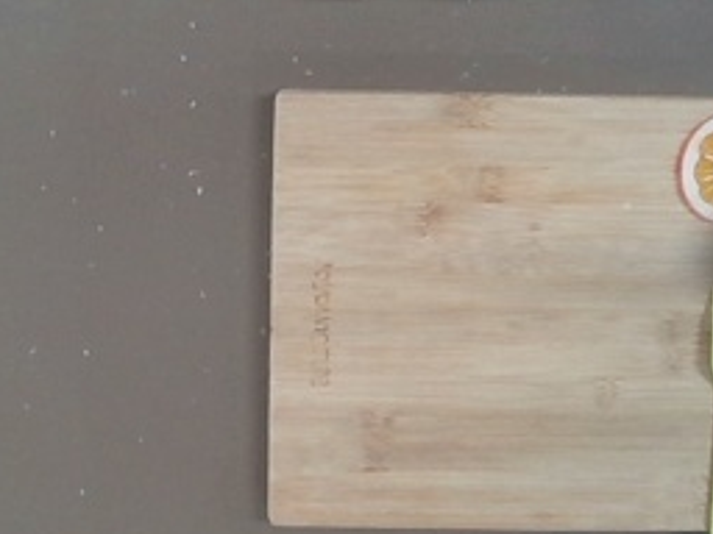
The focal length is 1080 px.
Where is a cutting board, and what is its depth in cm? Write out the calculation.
Pixel: (538, 307)
Edge pixels: (592, 529), (599, 95)
Size in the image = √((599 − 592)² + (529 − 95)²) = 434 px
Actual size ≈ 23.7 cm
Depth = focal length × actual size ÷ size in the image = 1080 × 23.7 ÷ 434 = 59.0 cm
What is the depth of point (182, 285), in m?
0.58
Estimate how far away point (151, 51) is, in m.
0.55
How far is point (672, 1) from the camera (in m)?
0.54
